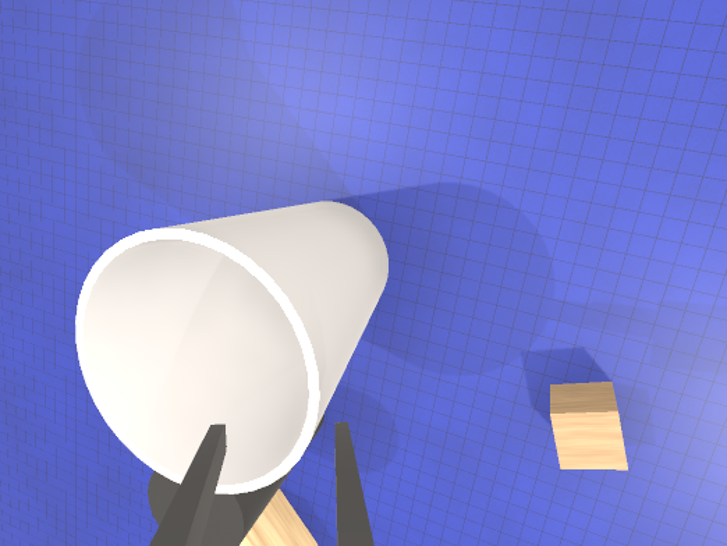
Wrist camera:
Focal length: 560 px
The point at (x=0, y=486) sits 0.395 m from the camera.
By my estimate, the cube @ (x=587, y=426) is 0.224 m from the camera.
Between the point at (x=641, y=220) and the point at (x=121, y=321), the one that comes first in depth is the point at (x=121, y=321).
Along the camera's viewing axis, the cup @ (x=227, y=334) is 0.229 m out.
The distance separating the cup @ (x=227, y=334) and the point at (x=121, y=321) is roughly 0.052 m.
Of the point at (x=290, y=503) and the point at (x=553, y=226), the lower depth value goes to the point at (x=553, y=226).
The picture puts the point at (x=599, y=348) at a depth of 0.238 m.
